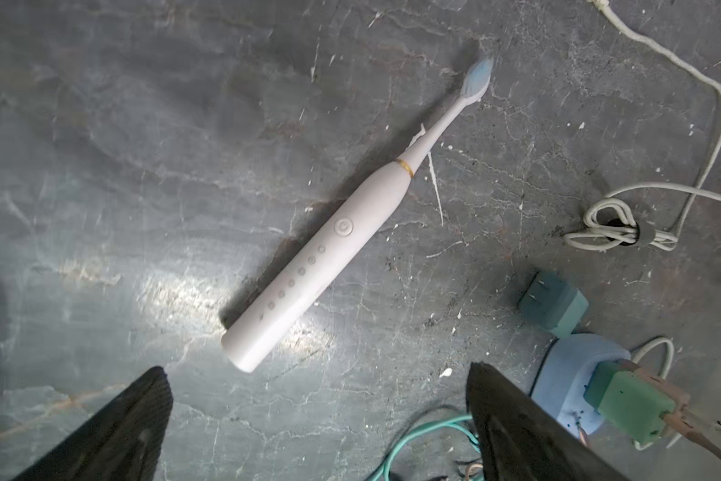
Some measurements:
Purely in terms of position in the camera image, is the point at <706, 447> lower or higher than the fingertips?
lower
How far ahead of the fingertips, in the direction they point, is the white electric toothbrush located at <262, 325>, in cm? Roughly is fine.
6 cm
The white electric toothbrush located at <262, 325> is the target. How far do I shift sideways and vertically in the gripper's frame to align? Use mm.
31 mm to the left; 34 mm down
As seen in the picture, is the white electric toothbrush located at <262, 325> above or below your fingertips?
above
